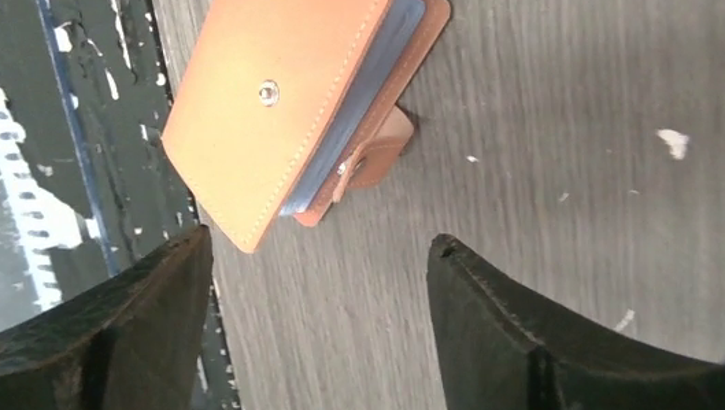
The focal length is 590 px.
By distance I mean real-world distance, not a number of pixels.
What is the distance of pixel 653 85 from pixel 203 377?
0.246 meters

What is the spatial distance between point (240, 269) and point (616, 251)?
0.515 feet

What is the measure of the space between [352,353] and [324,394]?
0.031 meters

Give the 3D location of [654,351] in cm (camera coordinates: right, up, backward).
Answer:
(3.8, -1.9, -8.1)

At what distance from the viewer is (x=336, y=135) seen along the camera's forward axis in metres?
0.191

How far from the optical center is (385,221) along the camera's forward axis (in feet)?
0.770

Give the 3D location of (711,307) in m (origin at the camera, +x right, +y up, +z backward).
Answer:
(0.113, -0.033, -0.200)

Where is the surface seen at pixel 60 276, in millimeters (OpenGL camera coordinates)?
(-166, -39, -318)

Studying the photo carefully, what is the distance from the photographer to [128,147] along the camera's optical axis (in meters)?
0.272

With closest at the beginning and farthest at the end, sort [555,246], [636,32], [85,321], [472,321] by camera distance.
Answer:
[85,321]
[472,321]
[636,32]
[555,246]

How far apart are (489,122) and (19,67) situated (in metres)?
0.227

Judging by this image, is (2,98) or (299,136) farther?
(2,98)

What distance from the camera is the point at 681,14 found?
174 mm

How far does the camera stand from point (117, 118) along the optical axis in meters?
0.268

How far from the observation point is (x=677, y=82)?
18.0cm

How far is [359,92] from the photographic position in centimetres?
18.7

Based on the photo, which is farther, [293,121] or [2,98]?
[2,98]

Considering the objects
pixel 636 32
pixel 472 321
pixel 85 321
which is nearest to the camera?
pixel 85 321

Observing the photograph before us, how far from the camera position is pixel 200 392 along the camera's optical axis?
12.26 inches

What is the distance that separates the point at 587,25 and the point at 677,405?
15.8 cm

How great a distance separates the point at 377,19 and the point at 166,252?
85mm

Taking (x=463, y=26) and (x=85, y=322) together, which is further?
(x=463, y=26)

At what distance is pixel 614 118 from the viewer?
0.190m
